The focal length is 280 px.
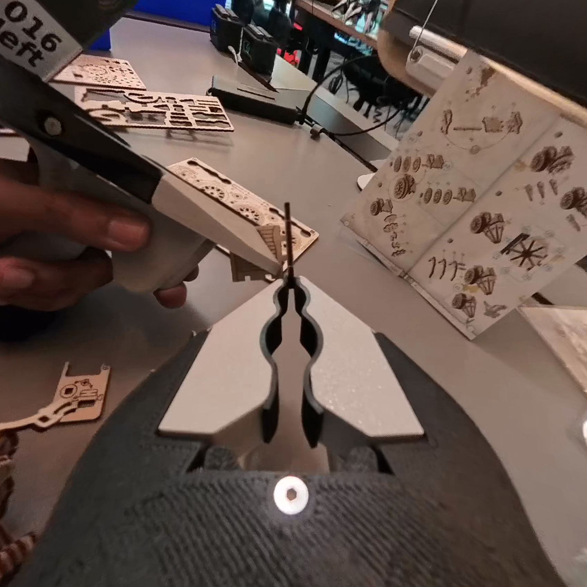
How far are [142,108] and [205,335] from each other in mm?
366

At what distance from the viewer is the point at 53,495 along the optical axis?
11.8cm

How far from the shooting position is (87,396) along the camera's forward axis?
14.3 cm

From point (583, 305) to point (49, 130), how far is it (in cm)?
52.3

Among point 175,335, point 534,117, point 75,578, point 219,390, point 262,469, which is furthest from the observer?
point 534,117

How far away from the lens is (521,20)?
236 mm

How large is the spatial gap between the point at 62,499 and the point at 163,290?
11.6 centimetres

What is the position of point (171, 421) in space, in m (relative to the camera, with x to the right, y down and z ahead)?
(-0.029, 0.031, 0.065)

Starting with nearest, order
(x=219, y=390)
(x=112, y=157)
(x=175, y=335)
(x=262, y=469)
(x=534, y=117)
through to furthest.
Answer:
1. (x=219, y=390)
2. (x=112, y=157)
3. (x=262, y=469)
4. (x=175, y=335)
5. (x=534, y=117)

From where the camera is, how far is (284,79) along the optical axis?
23.47 inches

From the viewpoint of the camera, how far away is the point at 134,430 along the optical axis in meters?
0.063

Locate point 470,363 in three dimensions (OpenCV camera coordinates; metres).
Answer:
(0.151, 0.060, 0.237)

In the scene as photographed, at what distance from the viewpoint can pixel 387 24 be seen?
0.963 ft

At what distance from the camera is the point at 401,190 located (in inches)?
10.46

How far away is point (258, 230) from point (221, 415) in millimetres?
97

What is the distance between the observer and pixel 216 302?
0.673ft

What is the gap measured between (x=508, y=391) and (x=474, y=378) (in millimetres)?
31

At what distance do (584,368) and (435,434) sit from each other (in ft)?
1.092

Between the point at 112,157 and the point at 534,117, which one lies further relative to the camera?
the point at 534,117

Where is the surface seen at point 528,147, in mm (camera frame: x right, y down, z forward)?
(185, -115, 224)

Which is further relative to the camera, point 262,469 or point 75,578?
point 262,469

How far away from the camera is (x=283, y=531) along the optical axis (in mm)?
44
